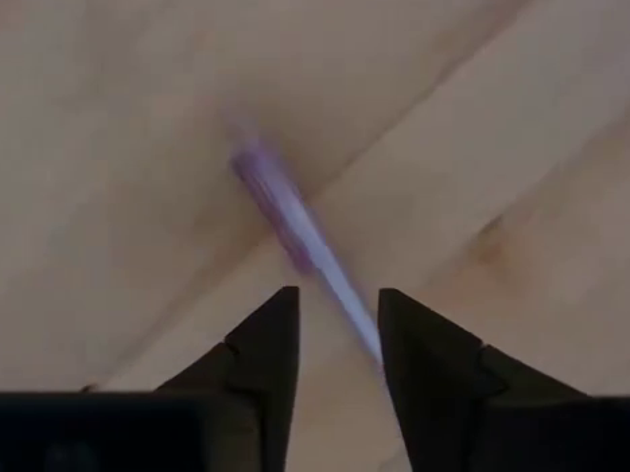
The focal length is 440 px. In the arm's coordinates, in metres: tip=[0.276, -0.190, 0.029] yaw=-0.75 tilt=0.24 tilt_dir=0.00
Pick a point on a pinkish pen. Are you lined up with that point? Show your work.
Pinkish pen: at (295, 246)
Where the gripper would land: (315, 270)
Offset right in the picture ≈ -0.007 m
Offset up in the picture ≈ 0.009 m
Picture right, in the arm's axes = (cos(yaw), sin(yaw)) = (cos(-0.75), sin(-0.75)) = (0.732, -0.682)
Picture up, in the arm's axes = (-sin(yaw), cos(yaw)) = (0.682, 0.732)
Move = offset right × picture right + offset up × picture up = -0.007 × (0.732, -0.682) + 0.009 × (0.682, 0.732) = (0.001, 0.011) m
New position = tip + move = (0.276, -0.190) + (0.001, 0.011) = (0.277, -0.179) m
Distance to move = √(0.001² + 0.011²) = 0.011 m
Lined up (within 0.02 m)? 0.011 < 0.02, so yes
